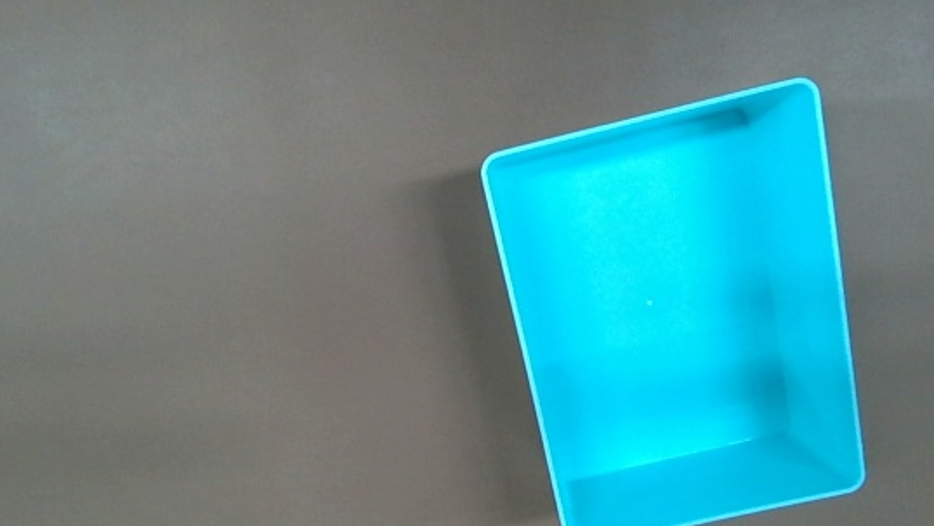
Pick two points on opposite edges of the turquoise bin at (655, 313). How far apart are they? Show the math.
True size ≈ 25.6 cm
Edges: (523, 352), (842, 281)
Apparent size = sqrt((842 - 523)^2 + (352 - 281)^2) = 327 px
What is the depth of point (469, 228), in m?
0.584
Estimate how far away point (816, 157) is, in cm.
47.8
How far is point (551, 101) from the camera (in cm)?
56.0
